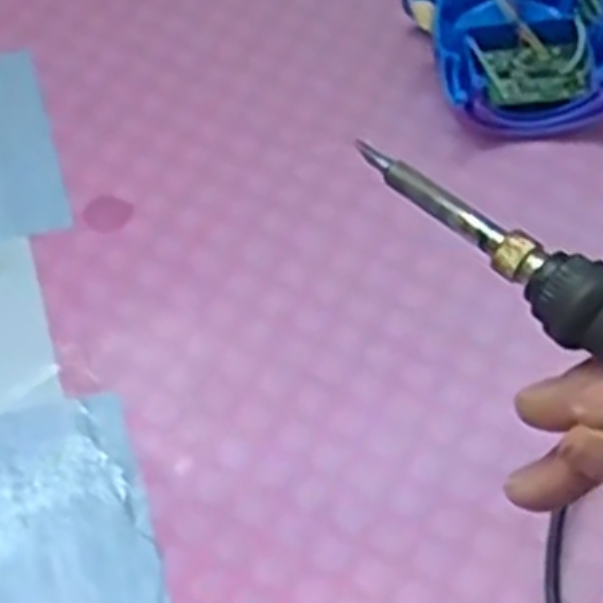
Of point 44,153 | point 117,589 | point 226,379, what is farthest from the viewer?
point 44,153

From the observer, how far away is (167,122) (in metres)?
0.49

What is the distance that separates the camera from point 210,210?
0.46 m

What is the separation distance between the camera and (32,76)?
19.57 inches

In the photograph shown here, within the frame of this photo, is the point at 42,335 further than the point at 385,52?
No

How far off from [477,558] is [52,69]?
0.946 ft

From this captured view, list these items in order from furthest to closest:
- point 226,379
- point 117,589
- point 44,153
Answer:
1. point 44,153
2. point 226,379
3. point 117,589

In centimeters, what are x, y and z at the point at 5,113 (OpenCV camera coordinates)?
(-13.3, -8.5, 48.4)

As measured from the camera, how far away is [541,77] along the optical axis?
0.49 m

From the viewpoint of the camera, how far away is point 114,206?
46.1cm

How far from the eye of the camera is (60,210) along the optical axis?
45.9cm

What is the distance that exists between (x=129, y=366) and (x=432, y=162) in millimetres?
167

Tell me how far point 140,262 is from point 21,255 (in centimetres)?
5.0

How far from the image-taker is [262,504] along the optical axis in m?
0.40

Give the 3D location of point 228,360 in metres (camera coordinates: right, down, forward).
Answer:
(-0.028, 0.023, 0.422)

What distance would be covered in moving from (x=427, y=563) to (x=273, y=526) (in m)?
0.06

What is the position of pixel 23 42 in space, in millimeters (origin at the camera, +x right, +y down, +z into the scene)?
(-132, -122, 509)

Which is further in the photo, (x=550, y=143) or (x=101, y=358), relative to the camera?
(x=550, y=143)

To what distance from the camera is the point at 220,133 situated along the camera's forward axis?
1.596 feet

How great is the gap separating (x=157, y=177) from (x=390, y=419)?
14.8cm

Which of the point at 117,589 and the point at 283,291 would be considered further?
the point at 283,291

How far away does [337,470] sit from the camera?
407 millimetres

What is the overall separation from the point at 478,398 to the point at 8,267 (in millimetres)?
197
